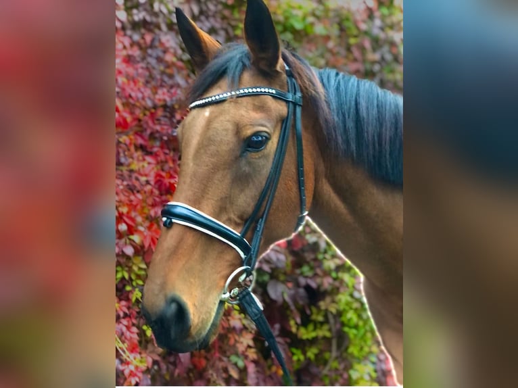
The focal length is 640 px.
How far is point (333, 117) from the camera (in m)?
1.338
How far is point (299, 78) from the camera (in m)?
1.349
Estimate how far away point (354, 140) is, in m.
1.338
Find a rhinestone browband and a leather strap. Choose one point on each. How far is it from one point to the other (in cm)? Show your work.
Rhinestone browband: at (244, 94), depth: about 131.0 cm
Leather strap: at (204, 226), depth: about 125.9 cm
Offset in the image plane: about 27.9 cm
Depth offset = 131.0 - 125.9 = 5.1 cm
Straight-line distance = sqrt(offset in the image plane^2 + depth offset^2) = sqrt(27.9^2 + 5.1^2) = 28.4 cm
